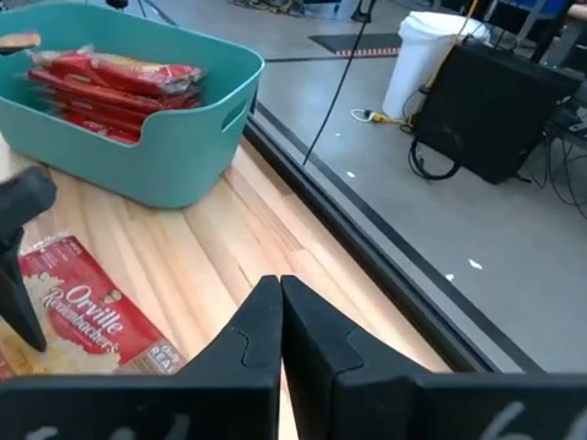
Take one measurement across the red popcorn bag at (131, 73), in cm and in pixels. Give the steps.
True size ≈ 17.6 cm
Opposite edges: (31, 55), (191, 85)
Apparent size = √((191 − 31)² + (85 − 55)²) = 163 px
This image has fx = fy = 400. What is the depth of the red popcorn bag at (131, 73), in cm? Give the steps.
Depth = focal length × true size / apparent size = 400 × 17.6 / 163 = 43.2 cm
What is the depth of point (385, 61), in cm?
335.5
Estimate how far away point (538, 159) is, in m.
2.384
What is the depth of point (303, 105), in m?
2.526
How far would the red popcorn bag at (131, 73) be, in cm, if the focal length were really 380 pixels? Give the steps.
Depth = focal length × true size / apparent size = 380 × 17.6 / 163 = 41.0 cm
